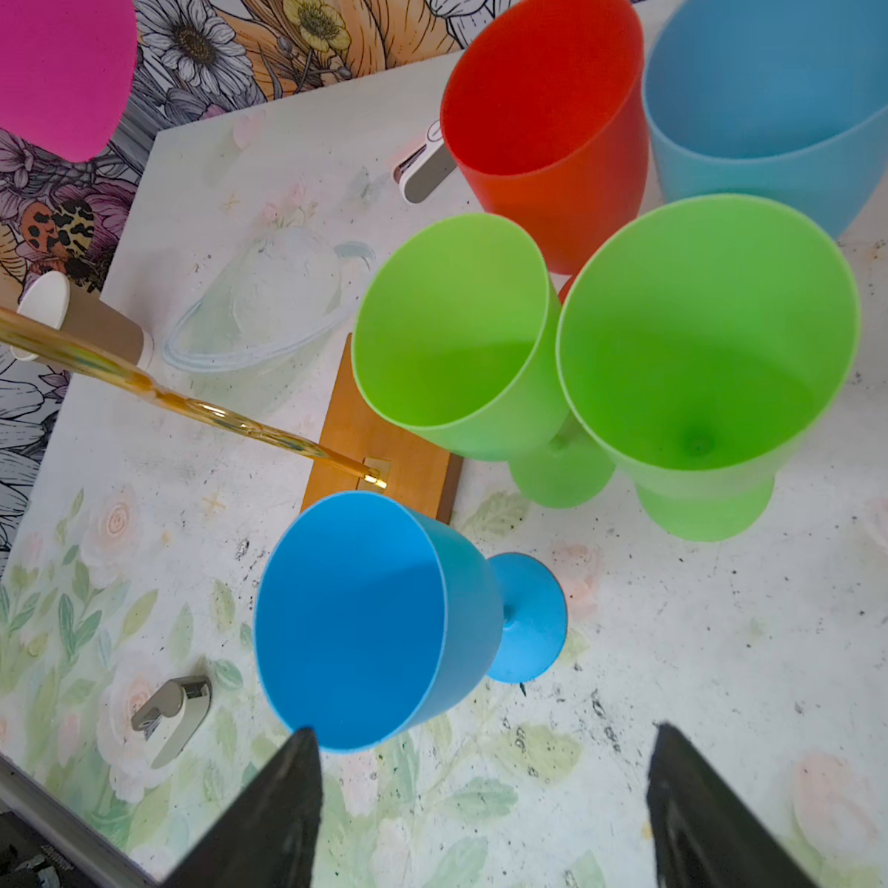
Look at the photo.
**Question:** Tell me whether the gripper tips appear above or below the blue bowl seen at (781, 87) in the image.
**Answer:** below

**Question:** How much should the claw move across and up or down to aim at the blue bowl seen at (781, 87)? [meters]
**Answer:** 0.124 m right, 0.127 m up

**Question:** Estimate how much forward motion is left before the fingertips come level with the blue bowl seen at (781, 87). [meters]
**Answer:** 0.183 m

